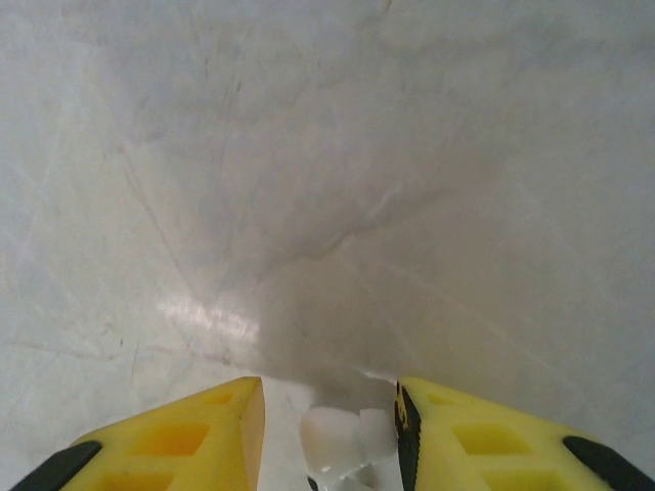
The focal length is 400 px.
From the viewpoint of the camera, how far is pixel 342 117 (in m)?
0.081

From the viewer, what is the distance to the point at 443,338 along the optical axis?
88 mm

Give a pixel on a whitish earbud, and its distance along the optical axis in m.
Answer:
(336, 435), 0.095 m

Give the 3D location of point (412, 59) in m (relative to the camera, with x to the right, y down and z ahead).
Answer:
(0.017, -0.035, 0.075)

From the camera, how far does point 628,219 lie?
7.4 centimetres

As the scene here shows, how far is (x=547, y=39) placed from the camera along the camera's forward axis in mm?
69

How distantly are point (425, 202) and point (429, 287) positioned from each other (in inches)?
0.73

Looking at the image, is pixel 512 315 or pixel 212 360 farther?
pixel 212 360

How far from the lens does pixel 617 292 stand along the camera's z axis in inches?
3.06

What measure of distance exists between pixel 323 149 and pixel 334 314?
3.7 centimetres

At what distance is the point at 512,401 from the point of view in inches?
3.49

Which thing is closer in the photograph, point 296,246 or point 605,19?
point 605,19

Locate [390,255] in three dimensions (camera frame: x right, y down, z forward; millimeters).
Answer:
(14, 2, 86)

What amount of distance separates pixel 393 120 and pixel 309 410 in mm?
72

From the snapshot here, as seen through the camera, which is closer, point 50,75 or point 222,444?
point 222,444

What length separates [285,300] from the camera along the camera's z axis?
3.74 inches

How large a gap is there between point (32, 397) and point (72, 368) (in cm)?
2.2

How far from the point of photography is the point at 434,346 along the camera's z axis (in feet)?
0.293
